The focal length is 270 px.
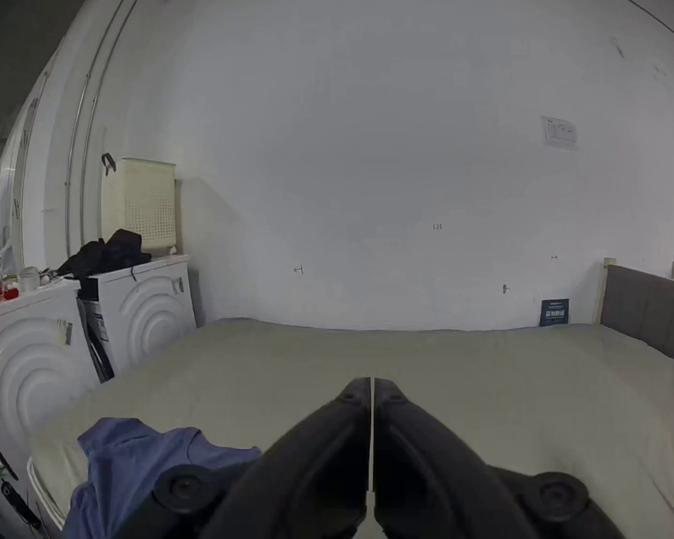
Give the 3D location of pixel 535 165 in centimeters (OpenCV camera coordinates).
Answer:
(91.9, -50.5, 95.6)

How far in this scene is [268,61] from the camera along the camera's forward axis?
1134mm

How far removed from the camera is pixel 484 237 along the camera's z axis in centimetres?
106.7

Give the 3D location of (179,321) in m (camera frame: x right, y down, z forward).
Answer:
(-0.802, 0.256, 1.197)

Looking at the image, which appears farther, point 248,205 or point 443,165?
point 248,205

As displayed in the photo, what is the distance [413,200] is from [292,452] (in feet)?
3.809

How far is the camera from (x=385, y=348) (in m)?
0.972

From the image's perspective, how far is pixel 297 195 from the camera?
4.003 ft

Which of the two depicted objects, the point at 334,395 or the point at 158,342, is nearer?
the point at 334,395

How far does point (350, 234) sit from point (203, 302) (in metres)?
0.949

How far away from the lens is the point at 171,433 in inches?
19.25

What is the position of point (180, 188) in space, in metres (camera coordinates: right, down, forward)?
(-0.935, -0.466, 1.372)

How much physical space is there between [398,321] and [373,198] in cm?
57.8

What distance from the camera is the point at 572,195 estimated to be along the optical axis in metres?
0.924

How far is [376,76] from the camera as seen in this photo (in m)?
1.044

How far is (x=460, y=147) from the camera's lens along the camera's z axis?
1.028 meters

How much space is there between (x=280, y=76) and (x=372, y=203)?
33.28 inches

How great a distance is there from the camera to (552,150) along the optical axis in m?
0.916

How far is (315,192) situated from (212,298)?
82.7 cm

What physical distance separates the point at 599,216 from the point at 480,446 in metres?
1.332
